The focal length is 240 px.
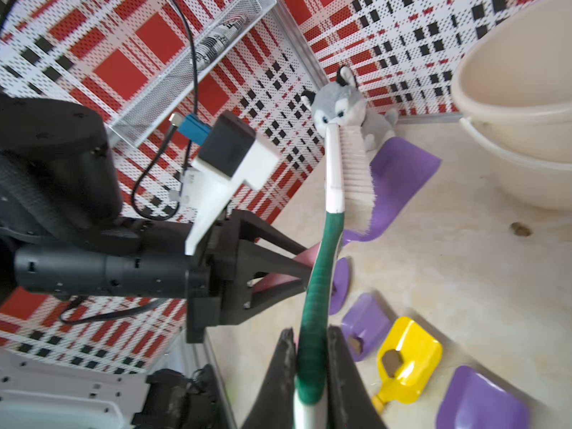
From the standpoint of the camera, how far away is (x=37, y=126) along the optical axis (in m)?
0.138

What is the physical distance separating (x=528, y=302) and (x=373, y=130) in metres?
0.379

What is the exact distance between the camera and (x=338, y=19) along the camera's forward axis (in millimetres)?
561

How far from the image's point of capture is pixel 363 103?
475mm

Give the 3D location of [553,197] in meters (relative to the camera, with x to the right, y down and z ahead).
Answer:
(0.344, -0.021, 0.274)

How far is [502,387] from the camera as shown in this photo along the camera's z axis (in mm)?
240

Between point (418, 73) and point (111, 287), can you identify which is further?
point (418, 73)

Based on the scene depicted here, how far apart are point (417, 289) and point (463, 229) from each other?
11.7 centimetres

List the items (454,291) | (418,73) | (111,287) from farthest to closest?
(418,73) > (454,291) > (111,287)

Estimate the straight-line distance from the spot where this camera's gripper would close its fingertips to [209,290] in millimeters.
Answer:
93

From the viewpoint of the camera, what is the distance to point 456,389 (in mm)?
253

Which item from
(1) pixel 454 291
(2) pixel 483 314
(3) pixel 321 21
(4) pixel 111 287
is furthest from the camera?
(3) pixel 321 21

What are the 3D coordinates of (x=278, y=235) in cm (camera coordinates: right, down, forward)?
(-0.6, 1.8, 22.6)

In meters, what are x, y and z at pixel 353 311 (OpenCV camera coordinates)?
(0.114, 0.150, 0.391)

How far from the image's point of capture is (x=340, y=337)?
0.285ft

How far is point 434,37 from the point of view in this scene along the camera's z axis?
0.451m

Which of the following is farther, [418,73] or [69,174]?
[418,73]

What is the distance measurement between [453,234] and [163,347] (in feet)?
2.585

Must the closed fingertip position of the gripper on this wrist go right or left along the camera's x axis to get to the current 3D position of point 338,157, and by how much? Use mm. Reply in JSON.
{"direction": "right", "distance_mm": 23}

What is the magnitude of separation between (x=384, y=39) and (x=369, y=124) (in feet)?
0.648

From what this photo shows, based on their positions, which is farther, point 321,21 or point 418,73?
point 321,21

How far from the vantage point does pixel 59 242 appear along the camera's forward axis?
0.174 meters

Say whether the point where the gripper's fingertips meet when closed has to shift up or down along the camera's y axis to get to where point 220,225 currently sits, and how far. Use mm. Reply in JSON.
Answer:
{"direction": "up", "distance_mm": 41}

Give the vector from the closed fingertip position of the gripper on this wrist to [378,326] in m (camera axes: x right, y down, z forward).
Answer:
(0.131, 0.107, 0.256)

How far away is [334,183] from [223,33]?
551 millimetres

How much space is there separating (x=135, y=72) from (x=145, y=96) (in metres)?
0.068

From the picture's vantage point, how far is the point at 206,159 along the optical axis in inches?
6.30
